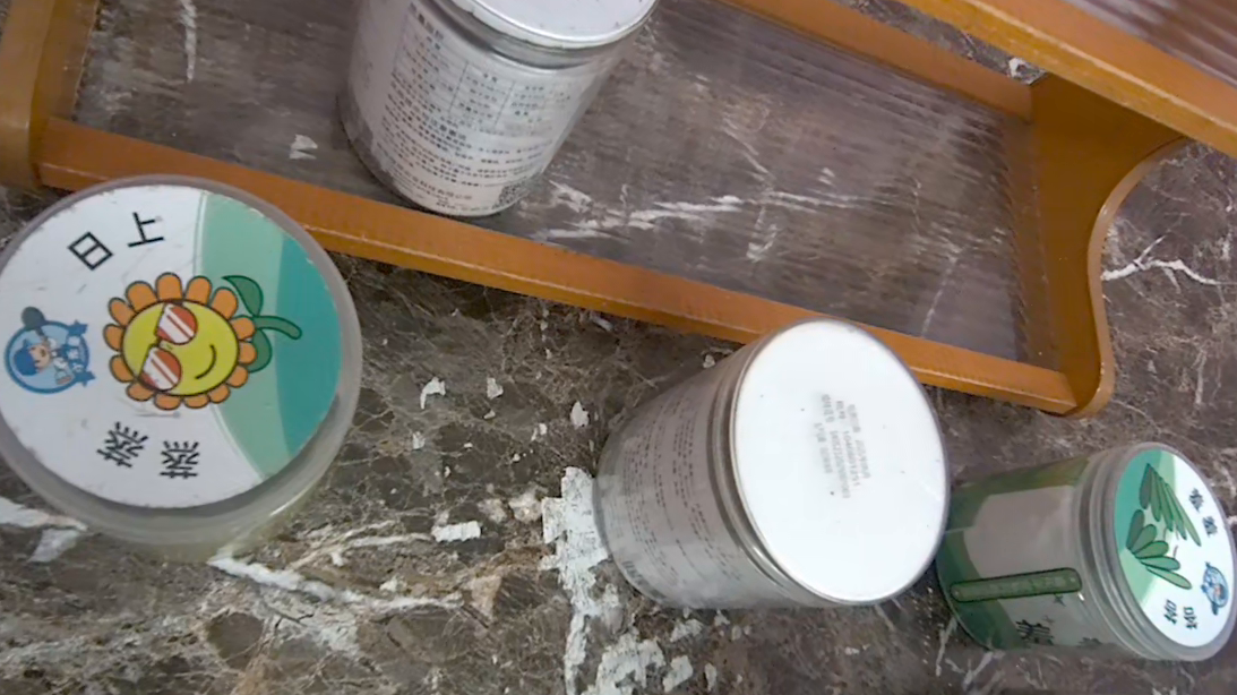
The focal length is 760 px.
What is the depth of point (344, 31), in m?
0.305
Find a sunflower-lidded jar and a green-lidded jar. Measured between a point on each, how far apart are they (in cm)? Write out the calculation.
Sunflower-lidded jar: pixel (164, 318), depth: about 17.9 cm
Green-lidded jar: pixel (1084, 554), depth: about 30.7 cm
Offset across the image: about 31.2 cm
Depth offset = 30.7 - 17.9 = 12.8 cm
Distance = sqrt(offset across the image^2 + depth offset^2) = sqrt(31.2^2 + 12.8^2) = 33.7 cm
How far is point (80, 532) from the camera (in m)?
0.236
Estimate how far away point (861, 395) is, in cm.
24.4
